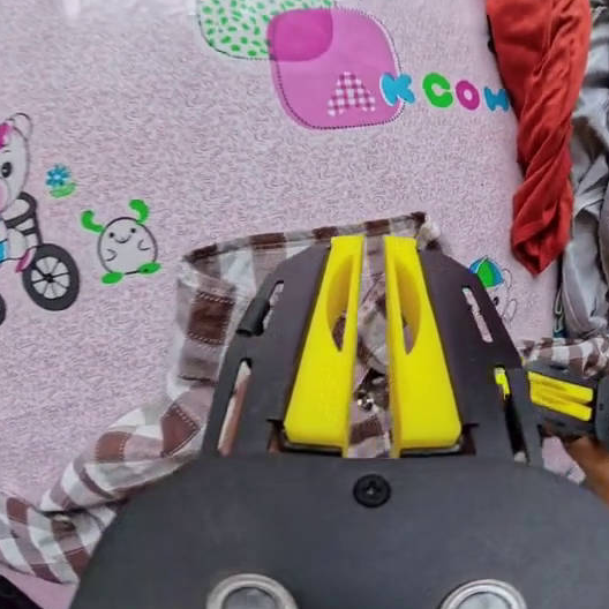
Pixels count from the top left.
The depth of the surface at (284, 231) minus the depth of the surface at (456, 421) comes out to 8.4 inches.
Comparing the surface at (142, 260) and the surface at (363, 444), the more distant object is the surface at (363, 444).
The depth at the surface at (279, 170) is 10.5 inches.
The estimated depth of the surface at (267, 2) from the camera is 8.7 inches.
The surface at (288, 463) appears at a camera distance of 2.3 inches.
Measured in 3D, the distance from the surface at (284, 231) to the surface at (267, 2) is 8.9 inches.
